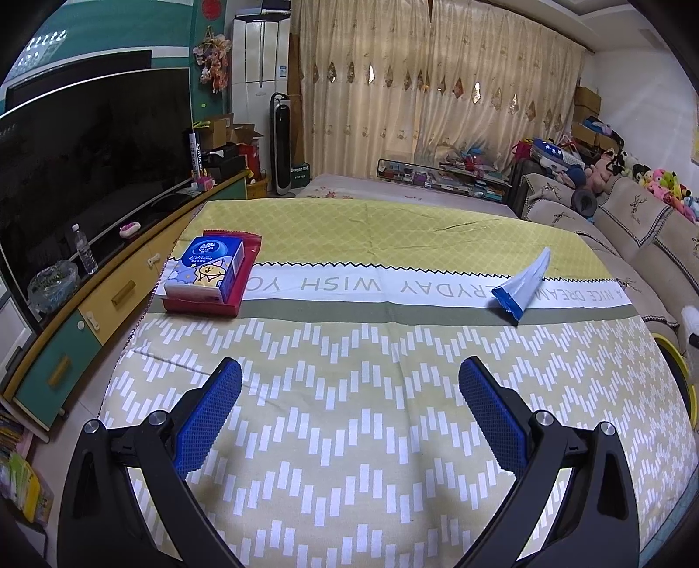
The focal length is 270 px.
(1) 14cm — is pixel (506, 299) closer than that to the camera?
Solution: No
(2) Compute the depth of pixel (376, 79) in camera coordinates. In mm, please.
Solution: About 2012mm
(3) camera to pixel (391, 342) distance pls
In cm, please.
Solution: About 18.7cm
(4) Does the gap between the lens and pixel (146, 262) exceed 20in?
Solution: Yes
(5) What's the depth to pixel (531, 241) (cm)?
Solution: About 30.6cm
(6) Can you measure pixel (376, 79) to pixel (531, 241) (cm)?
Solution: About 258.8cm
